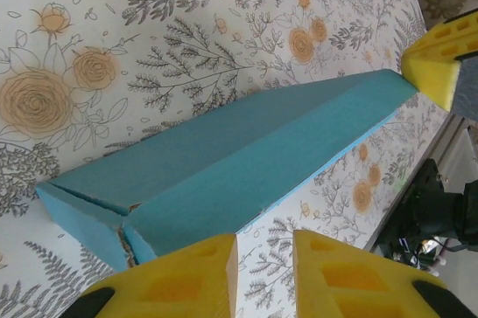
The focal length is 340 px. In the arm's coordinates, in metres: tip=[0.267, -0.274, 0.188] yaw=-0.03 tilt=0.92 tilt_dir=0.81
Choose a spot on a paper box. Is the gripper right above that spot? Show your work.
Paper box: at (194, 183)
Spot straight below the gripper: (198, 234)
Error right in the image ≈ 0.005 m
Error up in the image ≈ 0.018 m
Image right, in the arm's axes = (cos(yaw), sin(yaw)) = (cos(-0.03), sin(-0.03)) = (1.000, -0.030)
Image up, in the arm's axes = (-sin(yaw), cos(yaw)) = (0.030, 1.000)
Move = error right * image right + error up * image up = 0.005 * (1.000, -0.030) + 0.018 * (0.030, 1.000) = (0.006, 0.018) m
Goal = tip + move = (0.267, -0.274) + (0.006, 0.018) = (0.273, -0.256) m
Length of the move = sqrt(0.006^2 + 0.018^2) = 0.019 m
Lined up (within 0.02 m)? 0.019 < 0.02, so yes
